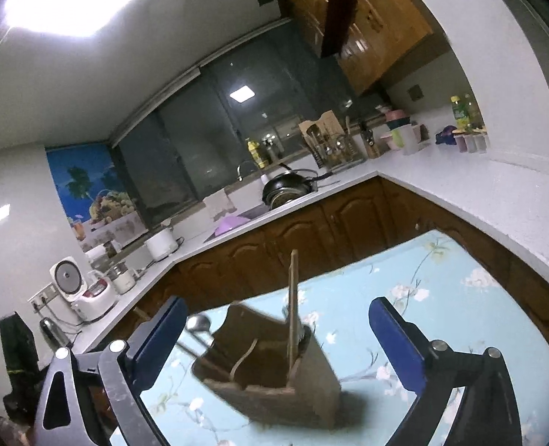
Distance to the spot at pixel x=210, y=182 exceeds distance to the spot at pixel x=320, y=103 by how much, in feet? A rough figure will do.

The spot at pixel x=210, y=182 is more remote from the camera than the spot at pixel x=320, y=103 by 1 foot.

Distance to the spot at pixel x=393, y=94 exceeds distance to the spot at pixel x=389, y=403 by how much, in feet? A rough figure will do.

The spot at pixel x=393, y=94 is more remote from the camera than the spot at pixel x=389, y=403 by 4 feet.

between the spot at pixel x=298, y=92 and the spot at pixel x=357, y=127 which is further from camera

Measured from the camera, the farther of the spot at pixel x=298, y=92 and the spot at pixel x=357, y=127 is the spot at pixel x=298, y=92.

